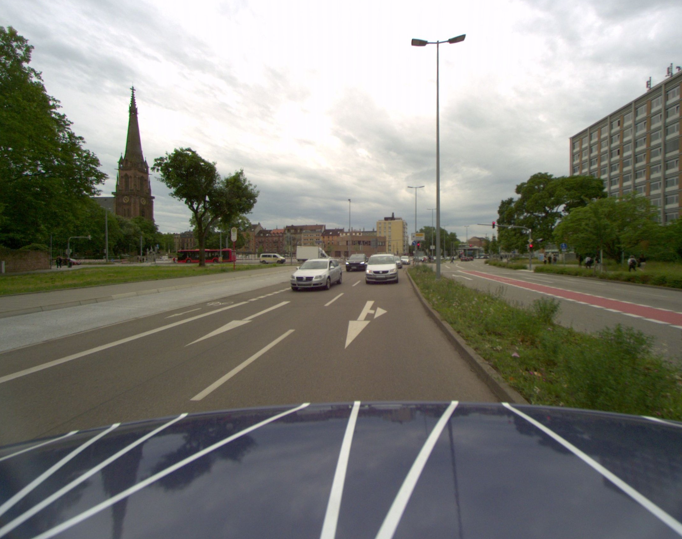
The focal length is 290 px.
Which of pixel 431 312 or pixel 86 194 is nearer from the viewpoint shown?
pixel 431 312

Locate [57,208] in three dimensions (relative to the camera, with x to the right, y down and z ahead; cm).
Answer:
(-2566, -561, 2764)

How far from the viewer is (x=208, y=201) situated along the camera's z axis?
28.1 meters

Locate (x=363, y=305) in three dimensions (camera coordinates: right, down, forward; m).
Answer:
(0.80, 1.19, 9.69)

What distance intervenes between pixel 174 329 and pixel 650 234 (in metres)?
39.3

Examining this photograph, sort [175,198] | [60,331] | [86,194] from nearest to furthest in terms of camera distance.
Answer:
[60,331]
[175,198]
[86,194]

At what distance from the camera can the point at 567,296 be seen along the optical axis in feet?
39.6

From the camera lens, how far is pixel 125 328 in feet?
25.2

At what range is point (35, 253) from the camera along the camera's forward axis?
112 ft

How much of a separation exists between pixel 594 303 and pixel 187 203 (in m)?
29.8

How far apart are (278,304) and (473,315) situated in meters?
6.60

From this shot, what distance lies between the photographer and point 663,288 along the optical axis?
48.3 feet

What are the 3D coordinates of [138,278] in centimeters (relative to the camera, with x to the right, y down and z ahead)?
(-1187, 47, 1778)

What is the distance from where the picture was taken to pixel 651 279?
15873 millimetres

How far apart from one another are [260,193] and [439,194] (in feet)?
71.2

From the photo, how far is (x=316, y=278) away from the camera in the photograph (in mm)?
13030

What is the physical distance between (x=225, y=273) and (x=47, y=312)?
44.6 ft

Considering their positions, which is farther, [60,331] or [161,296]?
[161,296]

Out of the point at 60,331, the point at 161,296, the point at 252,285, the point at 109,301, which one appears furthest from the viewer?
the point at 252,285

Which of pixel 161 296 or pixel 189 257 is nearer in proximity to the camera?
pixel 161 296

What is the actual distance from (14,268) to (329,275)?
3537 cm

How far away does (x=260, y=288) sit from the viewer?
15.7 meters

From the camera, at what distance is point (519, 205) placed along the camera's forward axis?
62.0m
